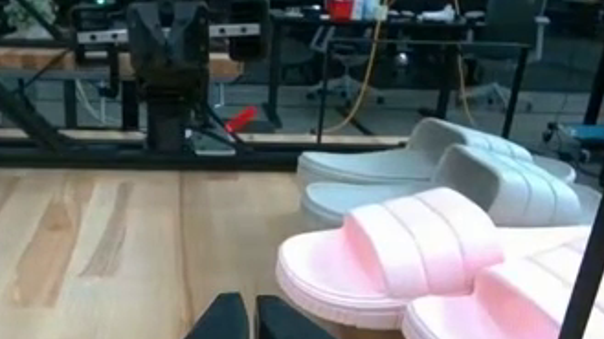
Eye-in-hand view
**Question:** So how far away from us is point [536, 74] in this picture? [cm] Round it. Leave out the unit.
**Answer:** 508

**Question:** Point [340, 255] from point [250, 6], distance? [cm] Round it. Leave out the unit.
**Answer:** 30

**Question:** Does point [340, 255] appear deeper in the image than point [399, 43]?
**Answer:** no

**Question:** Does point [65, 198] appear closer to the camera than point [505, 327] in this picture?
**Answer:** no

**Question:** How far is point [593, 112] from where the picture was taken? [cm] Round it. Leave out the unit.
**Answer:** 439

**Question:** how far is it point [536, 74] to point [505, 327]
[cm] Round it. Leave out the unit.
**Answer:** 508

**Question:** distance camera point [250, 6]
[cm] Round it. Leave out the unit.
**Answer:** 60

